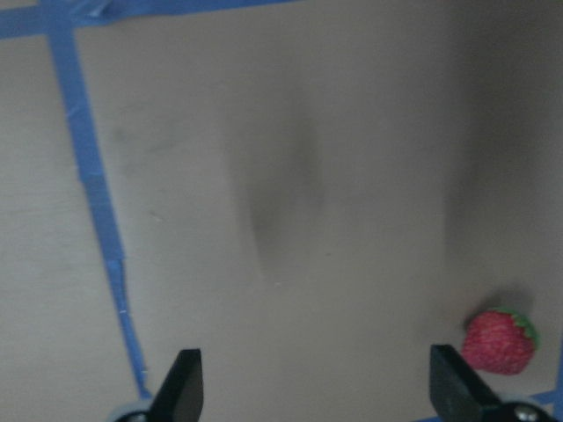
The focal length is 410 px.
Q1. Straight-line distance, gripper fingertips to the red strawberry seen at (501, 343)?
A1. 103 millimetres

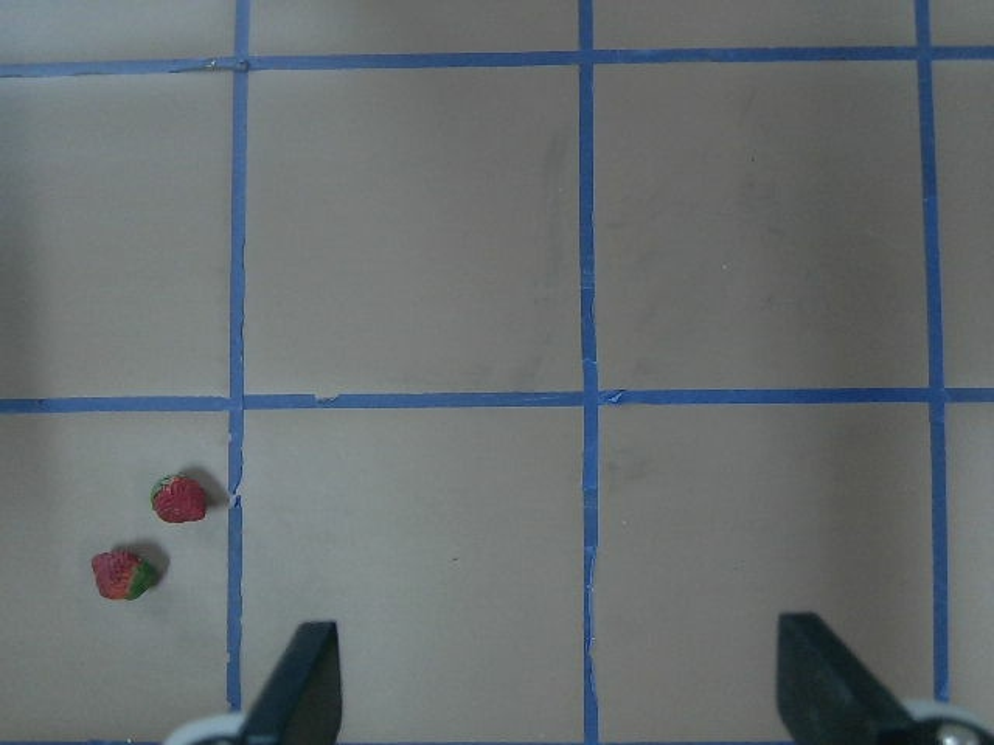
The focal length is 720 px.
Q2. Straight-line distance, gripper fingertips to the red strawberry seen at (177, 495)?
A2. 374 millimetres

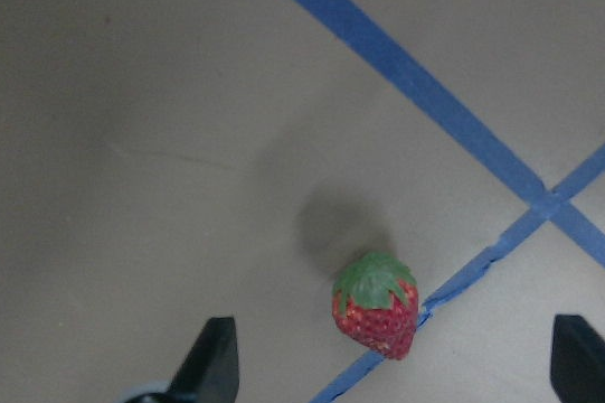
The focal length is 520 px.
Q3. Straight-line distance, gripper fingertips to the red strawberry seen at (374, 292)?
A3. 16 millimetres

